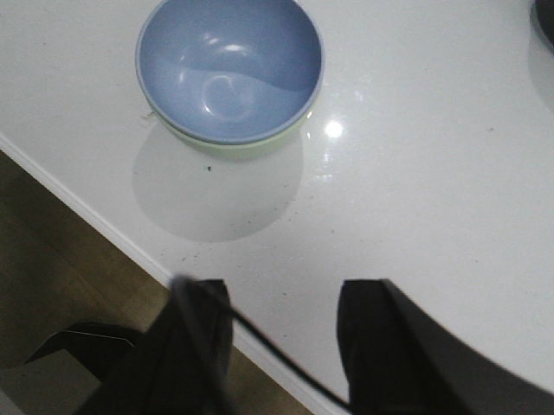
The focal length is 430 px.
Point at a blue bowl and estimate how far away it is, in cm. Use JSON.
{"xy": [229, 69], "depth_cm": 36.8}
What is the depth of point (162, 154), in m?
0.359
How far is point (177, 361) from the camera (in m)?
0.080
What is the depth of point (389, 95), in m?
0.385
